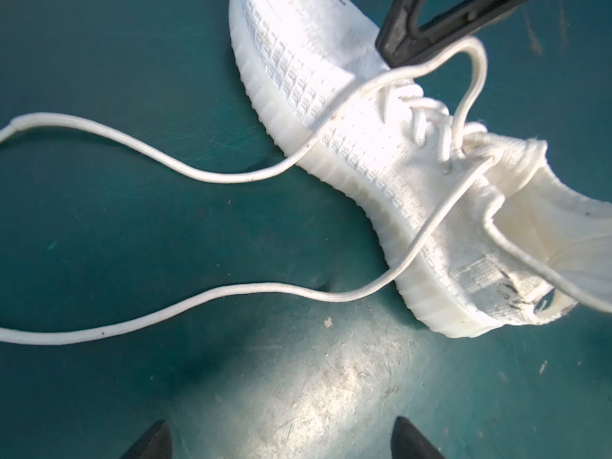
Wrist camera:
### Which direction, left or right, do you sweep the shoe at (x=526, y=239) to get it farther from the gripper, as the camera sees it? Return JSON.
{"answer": "right"}

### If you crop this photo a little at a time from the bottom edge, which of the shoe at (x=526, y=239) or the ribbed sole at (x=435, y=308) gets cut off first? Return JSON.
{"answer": "the ribbed sole"}

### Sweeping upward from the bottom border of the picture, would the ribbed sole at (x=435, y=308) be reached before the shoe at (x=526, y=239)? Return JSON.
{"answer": "yes"}

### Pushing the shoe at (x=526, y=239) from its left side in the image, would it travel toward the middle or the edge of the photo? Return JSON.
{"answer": "the edge"}

